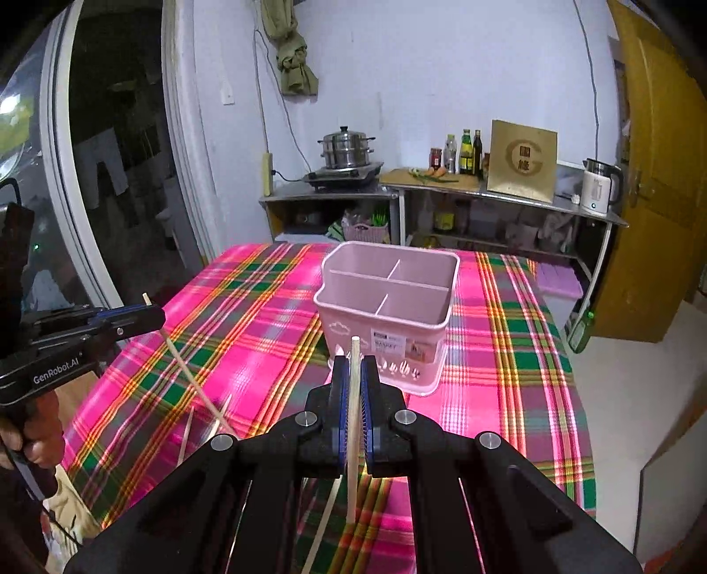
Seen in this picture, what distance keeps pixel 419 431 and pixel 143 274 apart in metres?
3.20

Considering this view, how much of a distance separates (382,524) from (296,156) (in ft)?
5.70

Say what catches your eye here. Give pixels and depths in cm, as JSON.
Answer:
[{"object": "cloth", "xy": [185, 434], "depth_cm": 26.6}]

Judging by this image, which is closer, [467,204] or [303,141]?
[467,204]

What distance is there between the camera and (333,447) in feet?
0.23

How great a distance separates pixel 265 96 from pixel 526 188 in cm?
136.2

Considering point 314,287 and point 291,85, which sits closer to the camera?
point 314,287

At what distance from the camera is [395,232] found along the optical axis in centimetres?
121.4

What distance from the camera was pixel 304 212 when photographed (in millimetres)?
1454

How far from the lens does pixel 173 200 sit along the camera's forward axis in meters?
1.54

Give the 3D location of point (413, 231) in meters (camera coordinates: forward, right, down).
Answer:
(1.437, 0.340, -0.357)

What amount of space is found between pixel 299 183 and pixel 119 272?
2.45m

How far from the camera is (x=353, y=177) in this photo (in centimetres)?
114.2

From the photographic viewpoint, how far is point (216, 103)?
0.89 metres

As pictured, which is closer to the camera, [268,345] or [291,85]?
[268,345]

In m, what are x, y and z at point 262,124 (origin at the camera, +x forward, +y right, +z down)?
(1.169, -0.471, -0.906)

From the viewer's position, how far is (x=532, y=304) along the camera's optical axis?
15.74 inches

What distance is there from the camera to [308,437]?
0.235 feet
